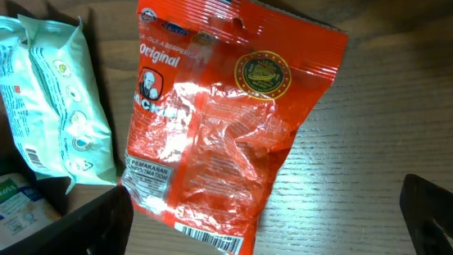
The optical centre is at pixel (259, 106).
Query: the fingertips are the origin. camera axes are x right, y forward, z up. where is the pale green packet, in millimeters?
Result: (-144, 96, 17)
